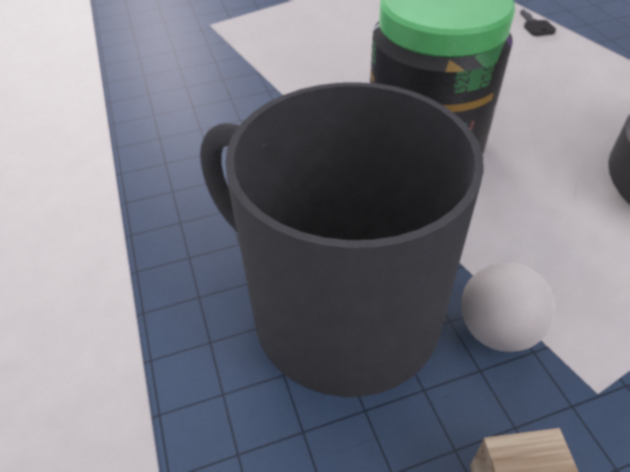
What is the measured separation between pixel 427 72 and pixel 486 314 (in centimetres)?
12.6

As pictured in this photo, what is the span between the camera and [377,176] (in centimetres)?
25.8

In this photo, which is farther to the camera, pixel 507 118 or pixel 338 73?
pixel 338 73

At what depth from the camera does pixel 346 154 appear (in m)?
0.252

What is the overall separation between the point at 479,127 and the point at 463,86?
0.119 ft

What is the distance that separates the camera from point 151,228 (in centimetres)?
31.1

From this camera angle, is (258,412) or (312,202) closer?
(258,412)

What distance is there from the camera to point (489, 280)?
234 mm

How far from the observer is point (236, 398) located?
24.0 cm

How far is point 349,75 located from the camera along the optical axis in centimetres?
41.4

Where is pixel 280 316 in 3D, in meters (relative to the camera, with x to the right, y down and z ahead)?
(-0.013, 0.031, 0.210)

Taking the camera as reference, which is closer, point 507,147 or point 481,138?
point 481,138

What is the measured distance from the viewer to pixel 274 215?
0.257m

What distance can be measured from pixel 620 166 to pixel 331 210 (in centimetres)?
17.3

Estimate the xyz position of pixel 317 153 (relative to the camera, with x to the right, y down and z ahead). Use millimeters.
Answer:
(1, -38, 248)

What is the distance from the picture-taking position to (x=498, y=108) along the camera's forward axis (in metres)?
0.381

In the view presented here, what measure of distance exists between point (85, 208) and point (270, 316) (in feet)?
4.004
